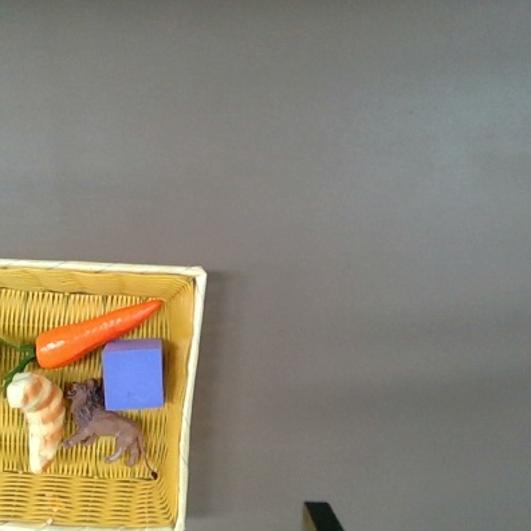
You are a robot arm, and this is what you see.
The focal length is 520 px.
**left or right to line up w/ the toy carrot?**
left

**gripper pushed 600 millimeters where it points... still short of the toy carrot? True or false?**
False

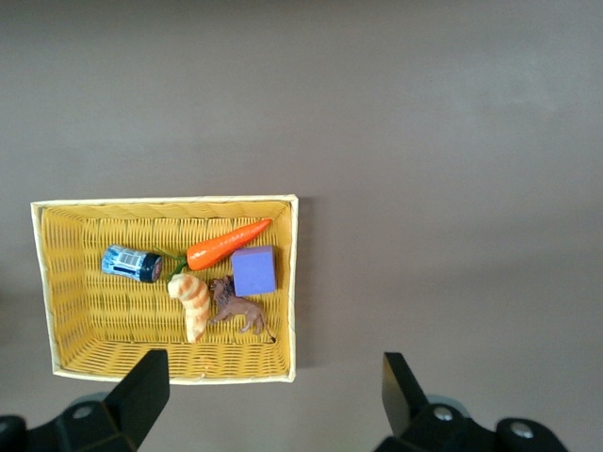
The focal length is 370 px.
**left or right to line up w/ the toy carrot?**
left

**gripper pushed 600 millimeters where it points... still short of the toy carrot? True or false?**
False

